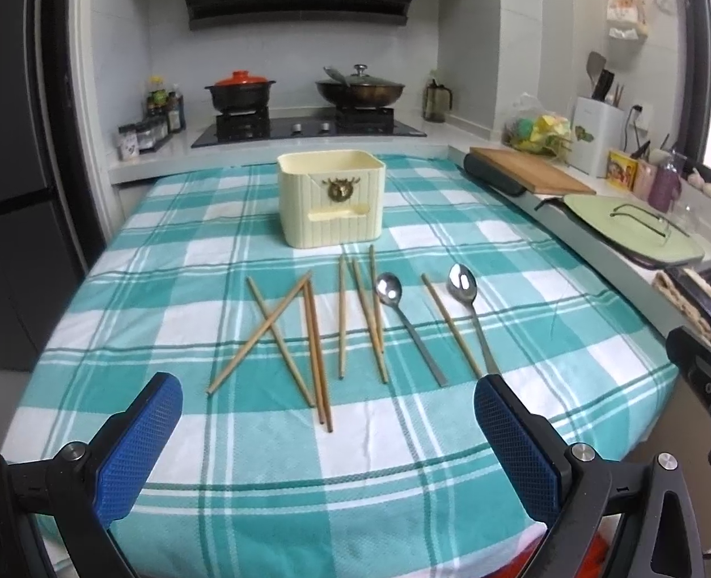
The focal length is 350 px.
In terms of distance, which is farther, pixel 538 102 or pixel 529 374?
pixel 538 102

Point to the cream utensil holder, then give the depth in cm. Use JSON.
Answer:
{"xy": [330, 197], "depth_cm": 50.6}

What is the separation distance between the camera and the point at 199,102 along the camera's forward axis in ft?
3.957

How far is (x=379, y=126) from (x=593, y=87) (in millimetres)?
799

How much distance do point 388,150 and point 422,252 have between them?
0.538m

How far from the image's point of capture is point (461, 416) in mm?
305

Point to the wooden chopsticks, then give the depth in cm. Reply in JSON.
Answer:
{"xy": [312, 344], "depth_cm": 37.5}

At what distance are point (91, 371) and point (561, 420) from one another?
50.7 cm

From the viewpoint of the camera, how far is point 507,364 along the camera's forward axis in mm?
360

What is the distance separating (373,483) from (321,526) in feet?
0.179

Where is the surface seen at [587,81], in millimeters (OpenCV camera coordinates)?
(809, -684, 839)

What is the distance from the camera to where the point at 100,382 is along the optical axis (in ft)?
0.974

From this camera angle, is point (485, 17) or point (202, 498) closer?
point (202, 498)

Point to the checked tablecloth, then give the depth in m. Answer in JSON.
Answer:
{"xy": [193, 265], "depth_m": 0.495}

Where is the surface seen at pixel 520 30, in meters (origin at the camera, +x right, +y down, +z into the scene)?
(0.594, -0.874, 0.862)

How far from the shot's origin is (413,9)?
1.163m

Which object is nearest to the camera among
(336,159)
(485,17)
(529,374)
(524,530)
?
(524,530)

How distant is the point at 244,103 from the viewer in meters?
0.998

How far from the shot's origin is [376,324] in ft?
1.335

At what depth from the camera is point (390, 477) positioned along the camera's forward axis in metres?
0.252
